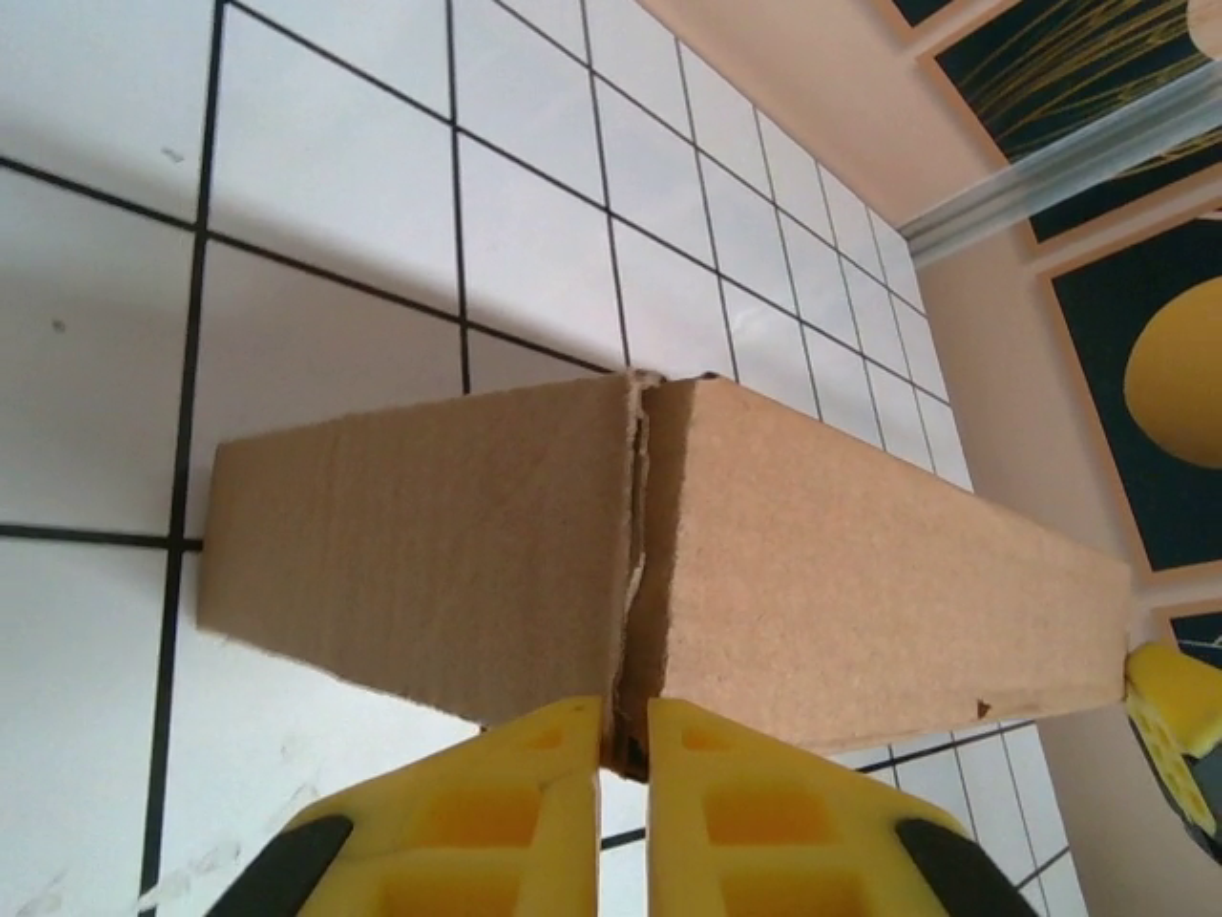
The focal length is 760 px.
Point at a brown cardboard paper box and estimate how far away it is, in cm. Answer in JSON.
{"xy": [625, 539], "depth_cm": 11.4}
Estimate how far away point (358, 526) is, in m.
0.16
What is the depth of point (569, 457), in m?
0.12
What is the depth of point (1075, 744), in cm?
67.9
